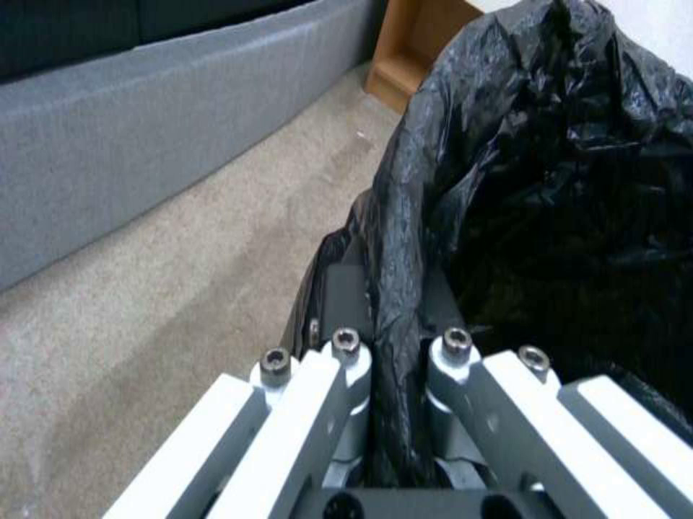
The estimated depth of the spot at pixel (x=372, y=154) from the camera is 86.6cm.
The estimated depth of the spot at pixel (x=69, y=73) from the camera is 38.3cm.
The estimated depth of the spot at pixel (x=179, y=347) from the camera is 45.7cm.
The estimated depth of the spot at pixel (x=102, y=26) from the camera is 39.7cm.
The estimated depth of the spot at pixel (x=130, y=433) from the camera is 38.7cm.
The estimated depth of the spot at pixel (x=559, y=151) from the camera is 17.0cm.
